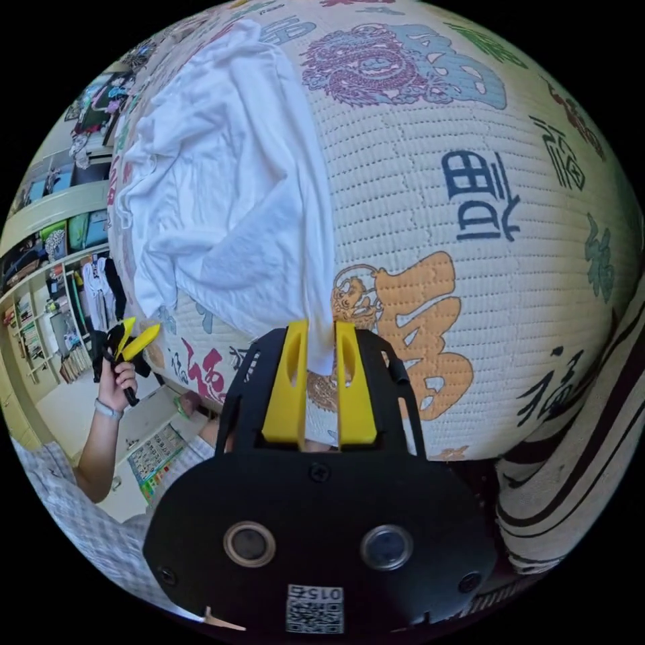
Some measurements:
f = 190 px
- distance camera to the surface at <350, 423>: 6.3 cm.
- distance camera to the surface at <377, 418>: 6.4 cm.
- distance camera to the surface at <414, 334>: 13.7 cm.
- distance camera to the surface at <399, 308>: 13.8 cm.
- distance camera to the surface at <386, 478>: 4.2 cm.
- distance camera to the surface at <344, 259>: 13.8 cm.
